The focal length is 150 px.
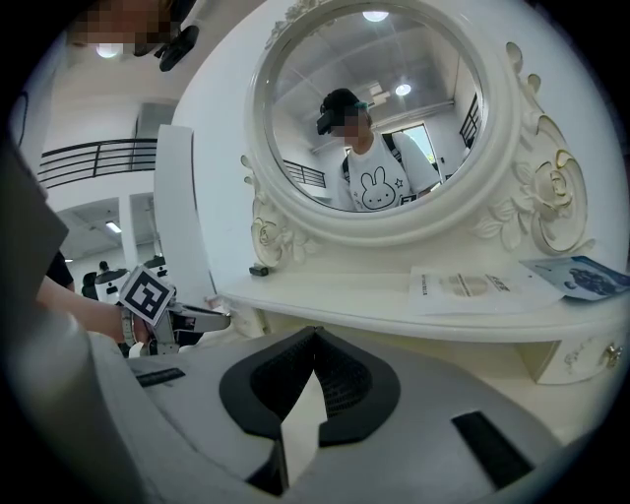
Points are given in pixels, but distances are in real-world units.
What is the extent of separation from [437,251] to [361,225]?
10.7 centimetres

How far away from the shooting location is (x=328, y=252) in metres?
0.262

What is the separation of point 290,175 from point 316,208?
118mm

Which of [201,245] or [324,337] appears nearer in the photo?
[324,337]

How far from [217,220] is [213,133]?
0.417 m

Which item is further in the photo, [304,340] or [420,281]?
[420,281]

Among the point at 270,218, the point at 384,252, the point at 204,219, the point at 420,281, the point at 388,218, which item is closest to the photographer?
the point at 420,281

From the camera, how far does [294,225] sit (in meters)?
0.295

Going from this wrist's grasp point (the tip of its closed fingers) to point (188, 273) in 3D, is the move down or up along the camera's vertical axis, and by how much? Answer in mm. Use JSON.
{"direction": "down", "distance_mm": 81}

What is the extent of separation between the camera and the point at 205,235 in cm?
77.9

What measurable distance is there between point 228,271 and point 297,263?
493mm

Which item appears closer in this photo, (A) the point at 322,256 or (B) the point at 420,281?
(B) the point at 420,281

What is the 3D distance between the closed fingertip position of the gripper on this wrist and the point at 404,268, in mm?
161

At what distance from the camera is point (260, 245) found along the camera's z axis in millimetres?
362

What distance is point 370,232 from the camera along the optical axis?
0.645 ft

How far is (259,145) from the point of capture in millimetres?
291

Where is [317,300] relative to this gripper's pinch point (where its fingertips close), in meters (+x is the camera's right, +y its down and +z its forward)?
(0.010, 0.010, 0.075)

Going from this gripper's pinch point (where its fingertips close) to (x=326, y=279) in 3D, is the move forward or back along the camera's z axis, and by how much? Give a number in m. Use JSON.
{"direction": "forward", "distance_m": 0.147}

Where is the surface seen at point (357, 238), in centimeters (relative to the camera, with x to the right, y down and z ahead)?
(6.2, -1.8, 21.1)

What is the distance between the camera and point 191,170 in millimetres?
753

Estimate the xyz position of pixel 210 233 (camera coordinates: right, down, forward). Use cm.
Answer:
(-56.7, -9.4, 70.6)

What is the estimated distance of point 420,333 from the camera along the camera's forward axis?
93 millimetres

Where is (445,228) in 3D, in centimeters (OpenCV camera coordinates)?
(15.6, -2.7, 14.4)

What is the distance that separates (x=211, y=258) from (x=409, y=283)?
958mm

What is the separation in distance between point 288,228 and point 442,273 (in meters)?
0.275

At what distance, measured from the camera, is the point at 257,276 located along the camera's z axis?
37.3 centimetres

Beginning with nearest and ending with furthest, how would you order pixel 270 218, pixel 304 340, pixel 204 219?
1. pixel 304 340
2. pixel 270 218
3. pixel 204 219
